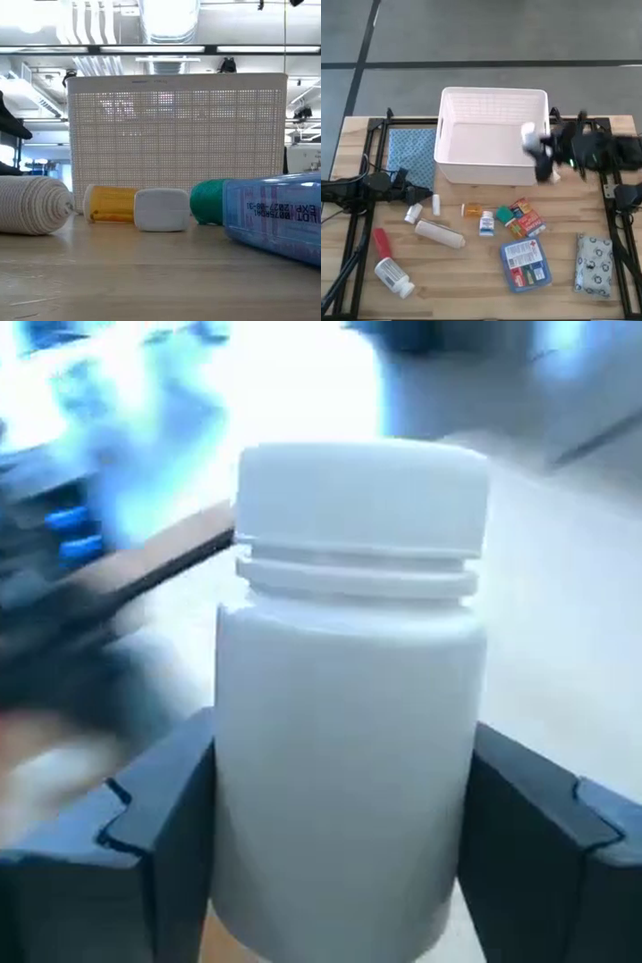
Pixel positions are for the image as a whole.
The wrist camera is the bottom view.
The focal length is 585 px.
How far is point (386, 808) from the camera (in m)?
0.077
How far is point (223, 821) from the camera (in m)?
0.088
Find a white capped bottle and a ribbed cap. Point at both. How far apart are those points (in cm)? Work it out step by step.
White capped bottle: at (352, 749), depth ≈ 7.5 cm
Ribbed cap: at (363, 500), depth ≈ 7.2 cm
Difference across the image ≈ 3.1 cm
Depth difference = 7.5 - 7.2 = 0.3 cm
Total distance = sqrt(difference across the image^2 + depth difference^2) = sqrt(3.1^2 + 0.3^2) = 3.1 cm
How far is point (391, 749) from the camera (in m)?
0.075
